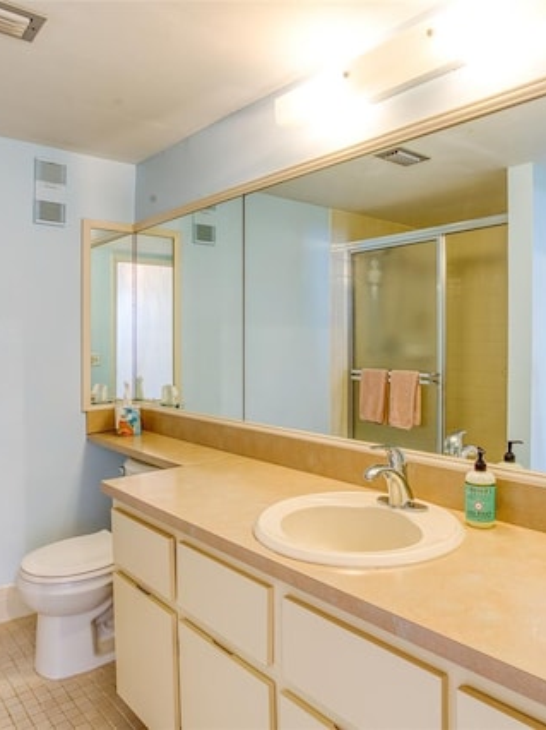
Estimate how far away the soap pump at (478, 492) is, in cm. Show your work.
Endpoints: (480, 447), (480, 527)
Actual size ≈ 19.9 cm
Size in pixels = 527 - 447 = 80 px
Focal length ≈ 540 px
Depth = focal length · actual size / size in pixels = 540 · 19.9 / 80 = 134.3 cm
